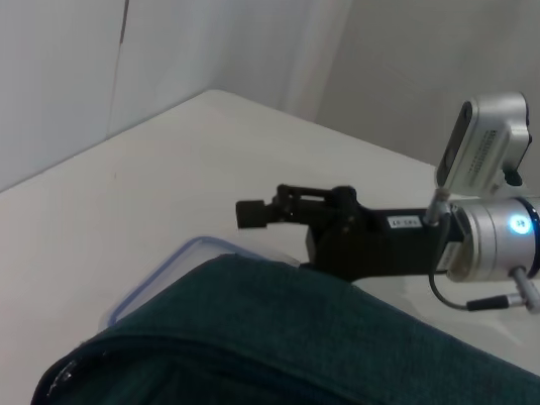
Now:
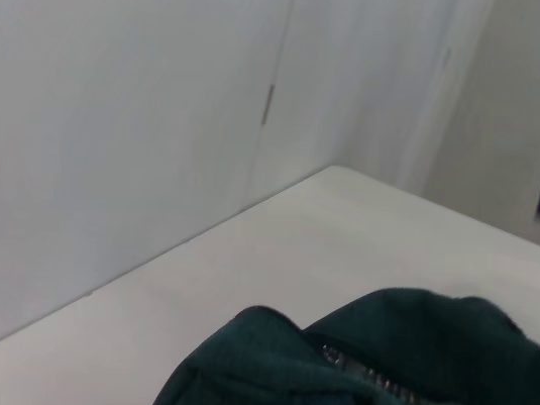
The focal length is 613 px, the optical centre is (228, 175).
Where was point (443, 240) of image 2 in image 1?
[316, 158]
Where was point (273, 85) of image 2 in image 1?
[125, 0]
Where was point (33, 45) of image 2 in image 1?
out of view
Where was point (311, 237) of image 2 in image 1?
[181, 162]
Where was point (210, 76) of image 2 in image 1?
out of view
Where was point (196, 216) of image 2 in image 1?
[49, 145]
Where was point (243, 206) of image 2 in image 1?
[109, 134]
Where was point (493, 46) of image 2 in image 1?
out of view
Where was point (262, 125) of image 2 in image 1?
[119, 45]
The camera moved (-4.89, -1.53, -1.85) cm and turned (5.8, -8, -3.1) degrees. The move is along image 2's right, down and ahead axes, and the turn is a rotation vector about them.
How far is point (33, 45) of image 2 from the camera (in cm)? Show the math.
Match in image 1: out of view, so can't triangulate
Depth ≈ 32.7 cm
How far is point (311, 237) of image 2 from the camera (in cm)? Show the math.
Match in image 1: (181, 162)
Lens distortion: small
Without the rotation = (181, 162) rotated by (-5.8, 8, 3.1) degrees = (266, 224)
Disparity in x = 266 − 311 = -45 px
Pixels from centre = 266 − 228 = 38 px
Depth = (focal length × move right − pixels from centre × move ahead) / disparity = (613 × (-4.89) − 38 × (-1.85)) / (-45) = (-2997.57 − (-70.3)) / (-45) = -2927.27 / (-45) = 65.1 cm
